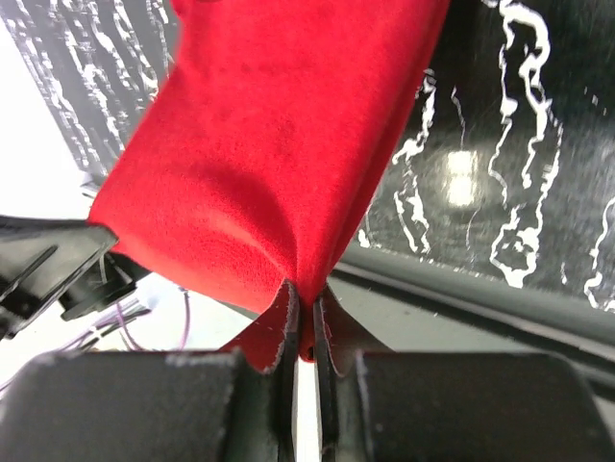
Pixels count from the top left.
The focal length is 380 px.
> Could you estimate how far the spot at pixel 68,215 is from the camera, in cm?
71.5
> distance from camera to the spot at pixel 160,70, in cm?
35.0
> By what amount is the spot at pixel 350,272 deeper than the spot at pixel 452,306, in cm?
5.3
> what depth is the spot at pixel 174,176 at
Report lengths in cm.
21.4
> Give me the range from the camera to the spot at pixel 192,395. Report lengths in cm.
3.3
